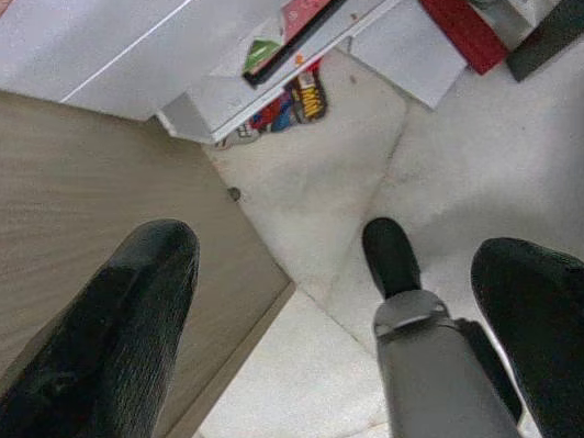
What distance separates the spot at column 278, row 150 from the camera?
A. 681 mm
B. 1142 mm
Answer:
A.
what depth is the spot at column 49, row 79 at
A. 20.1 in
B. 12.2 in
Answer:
B.
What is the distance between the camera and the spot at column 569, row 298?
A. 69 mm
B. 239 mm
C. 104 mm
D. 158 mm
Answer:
A.
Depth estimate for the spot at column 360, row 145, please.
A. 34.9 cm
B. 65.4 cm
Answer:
B.
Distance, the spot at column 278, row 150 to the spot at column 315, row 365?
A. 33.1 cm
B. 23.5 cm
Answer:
A.
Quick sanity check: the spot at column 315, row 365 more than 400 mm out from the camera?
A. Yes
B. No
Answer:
A.
